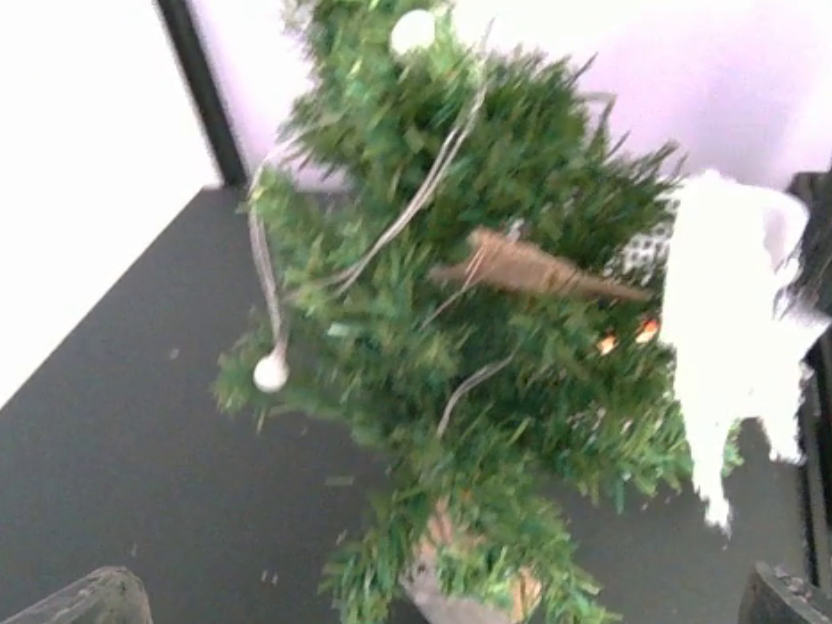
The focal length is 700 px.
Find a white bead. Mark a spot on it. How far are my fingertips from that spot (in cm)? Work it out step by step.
Where the fingertips would meet: pixel (448, 610), depth ≈ 9.6 cm
White bead: pixel (412, 34), depth ≈ 22.7 cm
Forward = object depth - fingertip depth = 22.7 - 9.6 = 13.1 cm
Right of the fingertips ≈ -1.1 cm
Down from the fingertips ≈ -14.2 cm
Distance = √(forward² + right² + down²) = √(13.1² + (-1.1)² + (-14.2)²) = 19.4 cm
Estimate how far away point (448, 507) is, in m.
0.263
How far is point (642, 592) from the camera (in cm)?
46.8
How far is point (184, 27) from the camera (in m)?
0.836
